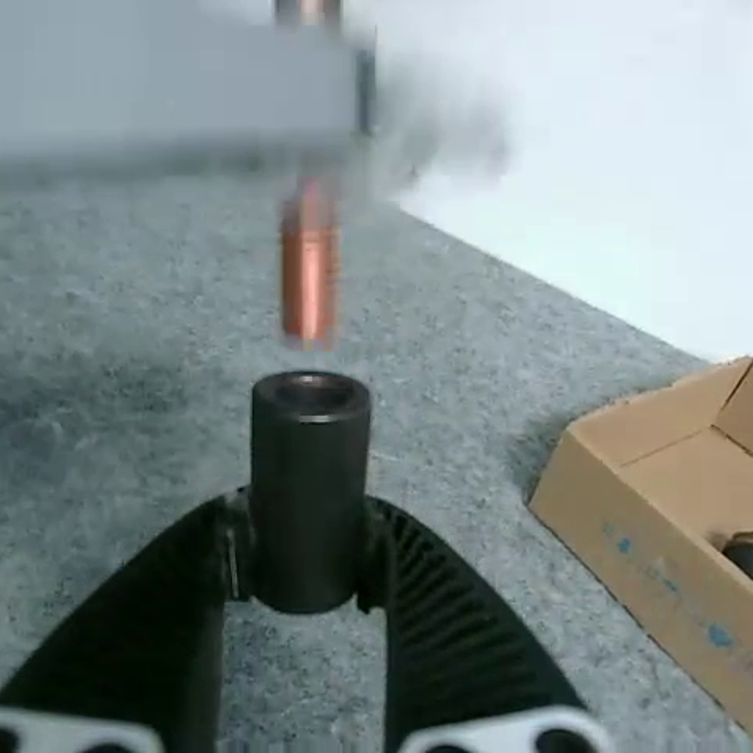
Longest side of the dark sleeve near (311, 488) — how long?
around 41 millimetres
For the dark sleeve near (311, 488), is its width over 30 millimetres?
nope
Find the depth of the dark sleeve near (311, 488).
around 112 millimetres
